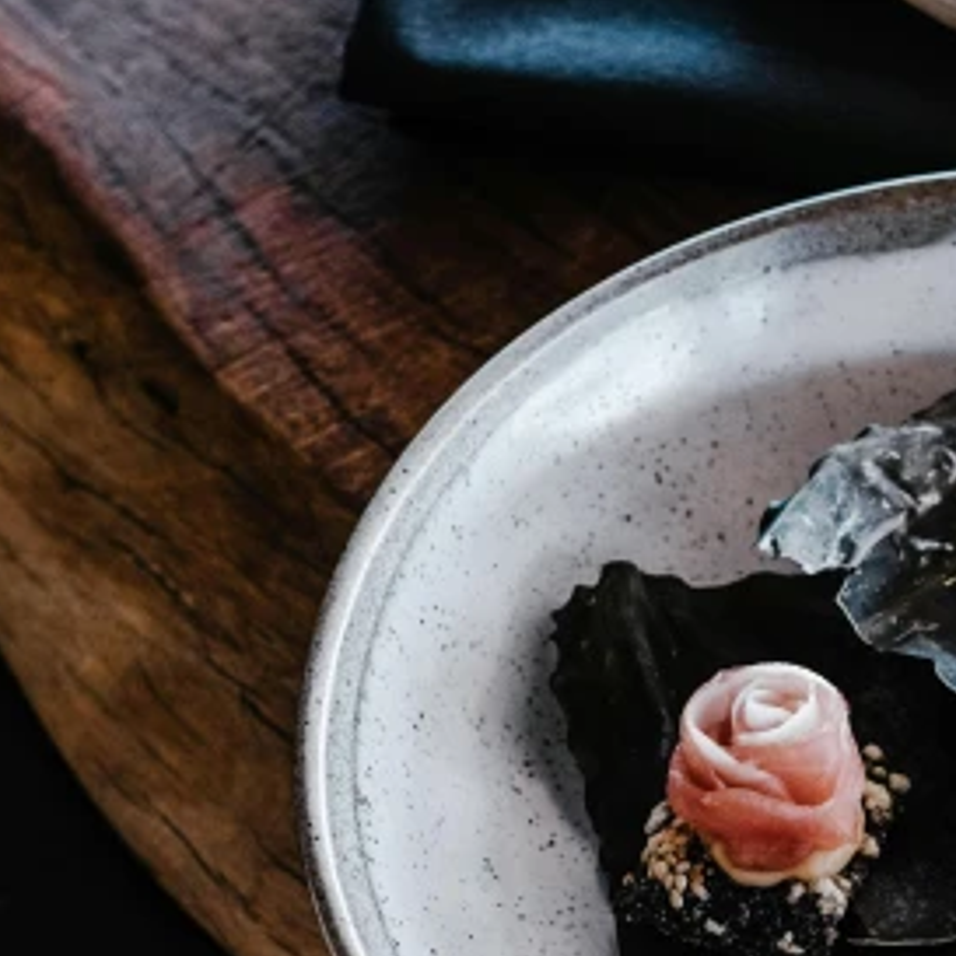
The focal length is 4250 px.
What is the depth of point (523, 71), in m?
0.826
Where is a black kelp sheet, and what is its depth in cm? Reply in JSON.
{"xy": [905, 919], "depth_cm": 70.9}
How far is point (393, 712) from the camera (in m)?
0.727
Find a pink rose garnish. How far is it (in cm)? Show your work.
Location: (768, 775)
Edge pixels: (737, 667), (803, 880)
Size in the image = √((803 − 737)² + (880 − 667)²) = 223 px
Real size ≈ 3.7 cm
Distance from the camera = focal length × real size / size in the image = 4250 × 3.7 / 223 = 70.5 cm
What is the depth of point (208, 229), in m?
0.847
